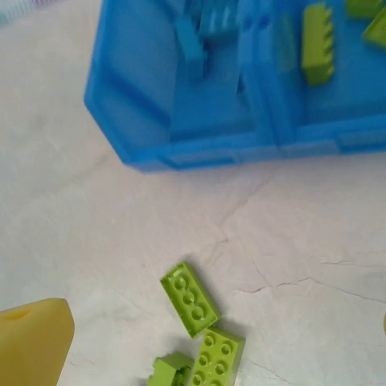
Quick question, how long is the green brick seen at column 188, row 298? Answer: About 62 mm
